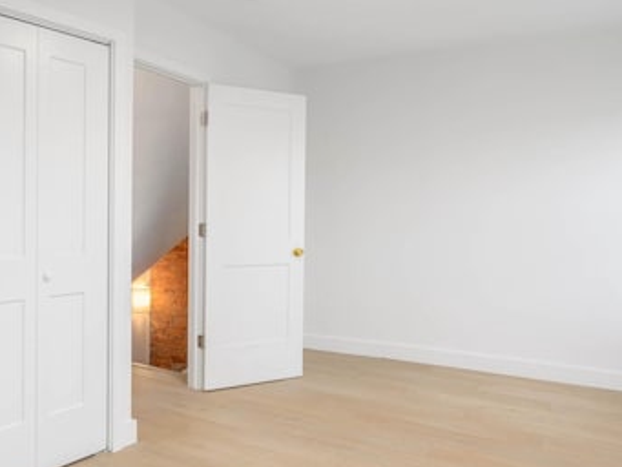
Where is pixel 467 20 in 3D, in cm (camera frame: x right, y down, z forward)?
(104, -145, 373)

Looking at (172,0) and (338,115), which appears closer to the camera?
(172,0)

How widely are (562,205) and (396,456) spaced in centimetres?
239

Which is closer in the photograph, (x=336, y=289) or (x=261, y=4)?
(x=261, y=4)

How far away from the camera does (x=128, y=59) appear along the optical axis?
2.59 meters

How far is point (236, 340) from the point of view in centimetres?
371

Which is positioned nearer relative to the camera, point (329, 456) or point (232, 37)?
point (329, 456)

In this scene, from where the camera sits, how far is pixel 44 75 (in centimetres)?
223

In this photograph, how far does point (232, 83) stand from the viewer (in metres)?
3.90

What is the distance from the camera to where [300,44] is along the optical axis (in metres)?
4.16

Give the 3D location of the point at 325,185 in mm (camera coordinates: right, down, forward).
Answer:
(106, -451, 4920)

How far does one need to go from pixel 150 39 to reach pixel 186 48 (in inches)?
13.8

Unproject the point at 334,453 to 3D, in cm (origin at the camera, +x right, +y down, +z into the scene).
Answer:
(10, 112, 273)

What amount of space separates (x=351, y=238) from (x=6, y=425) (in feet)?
10.7

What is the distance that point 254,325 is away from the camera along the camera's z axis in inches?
150

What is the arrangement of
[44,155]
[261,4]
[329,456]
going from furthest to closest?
[261,4], [329,456], [44,155]

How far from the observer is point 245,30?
3.75 metres

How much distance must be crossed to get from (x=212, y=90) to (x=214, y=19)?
1.57 feet

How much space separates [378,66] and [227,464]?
350 cm

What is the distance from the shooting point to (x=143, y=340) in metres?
6.01

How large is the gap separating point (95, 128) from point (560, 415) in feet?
10.5

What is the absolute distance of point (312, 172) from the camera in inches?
195

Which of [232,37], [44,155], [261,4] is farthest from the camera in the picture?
[232,37]
